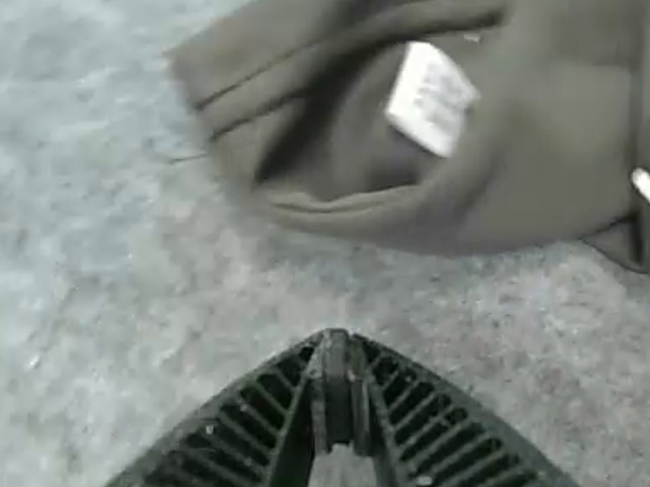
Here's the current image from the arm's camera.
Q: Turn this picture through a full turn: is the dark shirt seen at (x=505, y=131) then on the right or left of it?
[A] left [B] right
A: B
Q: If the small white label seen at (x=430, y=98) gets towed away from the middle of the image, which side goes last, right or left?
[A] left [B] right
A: A
